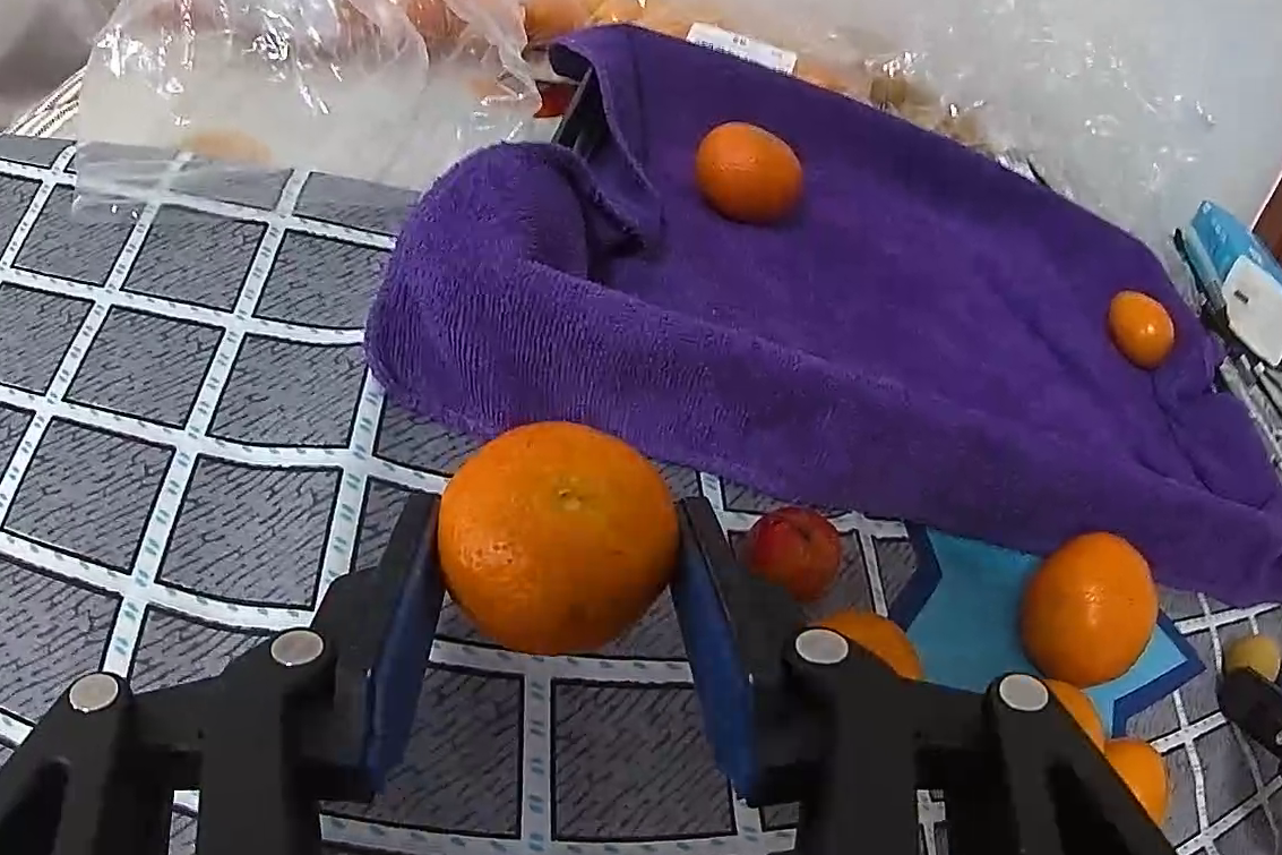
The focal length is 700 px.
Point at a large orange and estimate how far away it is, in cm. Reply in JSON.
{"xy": [558, 535], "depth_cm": 9.8}
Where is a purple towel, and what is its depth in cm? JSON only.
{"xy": [897, 351], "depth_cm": 21.5}
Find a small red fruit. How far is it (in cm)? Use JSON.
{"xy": [791, 545], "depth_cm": 14.0}
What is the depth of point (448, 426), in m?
0.164
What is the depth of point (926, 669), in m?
0.138
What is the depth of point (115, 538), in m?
0.124
